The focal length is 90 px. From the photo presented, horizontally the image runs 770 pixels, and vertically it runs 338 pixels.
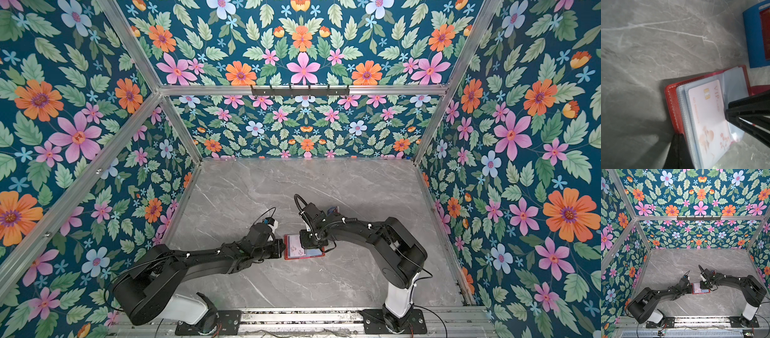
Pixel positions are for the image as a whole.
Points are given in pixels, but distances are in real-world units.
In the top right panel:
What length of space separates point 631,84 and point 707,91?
0.08 meters

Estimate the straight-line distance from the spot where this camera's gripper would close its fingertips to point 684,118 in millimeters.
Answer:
20

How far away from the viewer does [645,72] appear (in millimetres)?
91

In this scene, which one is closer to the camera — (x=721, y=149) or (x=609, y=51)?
(x=609, y=51)

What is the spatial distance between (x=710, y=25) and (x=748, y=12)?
0.328 ft

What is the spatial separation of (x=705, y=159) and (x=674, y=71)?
10.2 centimetres

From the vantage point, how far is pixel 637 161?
0.267 feet

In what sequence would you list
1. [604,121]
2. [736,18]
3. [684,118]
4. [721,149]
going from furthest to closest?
[736,18]
[721,149]
[684,118]
[604,121]

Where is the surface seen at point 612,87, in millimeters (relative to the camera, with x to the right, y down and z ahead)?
(-62, 2, 76)

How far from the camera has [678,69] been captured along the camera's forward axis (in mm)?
110

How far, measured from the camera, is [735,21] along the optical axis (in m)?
0.18

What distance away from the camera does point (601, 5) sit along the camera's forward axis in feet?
0.25

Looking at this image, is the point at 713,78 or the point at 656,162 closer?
the point at 656,162

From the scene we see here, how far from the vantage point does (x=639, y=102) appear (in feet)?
0.28

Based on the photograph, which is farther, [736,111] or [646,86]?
[736,111]

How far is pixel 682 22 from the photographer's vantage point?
0.12 metres

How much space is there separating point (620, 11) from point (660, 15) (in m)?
0.04

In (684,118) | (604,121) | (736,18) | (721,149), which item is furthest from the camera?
(736,18)

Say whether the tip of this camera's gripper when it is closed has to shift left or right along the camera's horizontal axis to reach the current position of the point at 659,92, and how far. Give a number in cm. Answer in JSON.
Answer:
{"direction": "left", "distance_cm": 2.1}

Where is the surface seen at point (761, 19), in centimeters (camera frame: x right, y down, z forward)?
(14.1, -11.2, 18.6)

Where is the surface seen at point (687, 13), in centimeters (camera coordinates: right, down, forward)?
(0.2, -8.7, 12.4)

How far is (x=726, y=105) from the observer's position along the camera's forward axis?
13.7cm

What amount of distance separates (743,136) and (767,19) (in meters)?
0.20

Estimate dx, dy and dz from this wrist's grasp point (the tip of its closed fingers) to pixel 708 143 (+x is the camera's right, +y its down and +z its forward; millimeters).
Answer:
(34, 14, 19)

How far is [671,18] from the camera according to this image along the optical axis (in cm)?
11.1

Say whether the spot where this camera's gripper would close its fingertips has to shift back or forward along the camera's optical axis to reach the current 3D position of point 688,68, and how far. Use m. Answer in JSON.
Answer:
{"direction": "forward", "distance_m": 0.024}

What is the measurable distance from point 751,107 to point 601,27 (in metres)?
0.15
